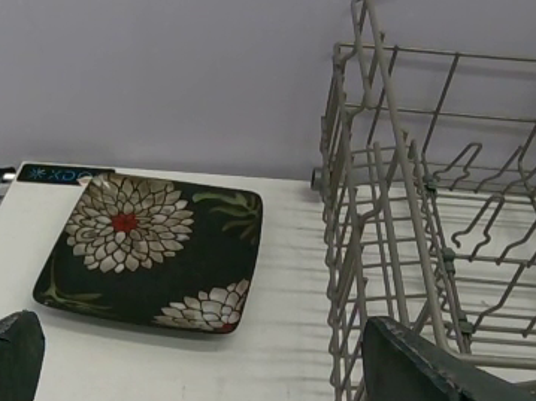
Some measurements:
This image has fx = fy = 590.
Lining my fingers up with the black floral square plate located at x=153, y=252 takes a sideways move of 6.3 centimeters left.
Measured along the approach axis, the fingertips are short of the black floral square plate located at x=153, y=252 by 29.6 centimeters.
